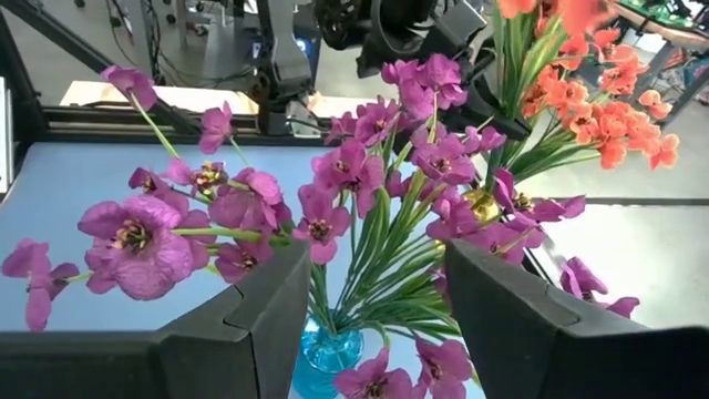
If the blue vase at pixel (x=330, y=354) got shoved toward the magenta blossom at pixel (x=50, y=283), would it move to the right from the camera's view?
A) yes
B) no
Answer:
B
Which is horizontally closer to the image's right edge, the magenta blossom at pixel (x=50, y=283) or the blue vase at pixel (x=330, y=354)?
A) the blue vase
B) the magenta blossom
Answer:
A
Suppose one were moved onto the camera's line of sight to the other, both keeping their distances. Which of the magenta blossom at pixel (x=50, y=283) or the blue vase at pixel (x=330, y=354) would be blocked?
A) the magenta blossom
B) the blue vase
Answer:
B
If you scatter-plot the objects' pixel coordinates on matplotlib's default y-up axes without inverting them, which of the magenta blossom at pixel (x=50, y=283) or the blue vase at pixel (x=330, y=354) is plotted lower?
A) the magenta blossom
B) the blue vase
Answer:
A
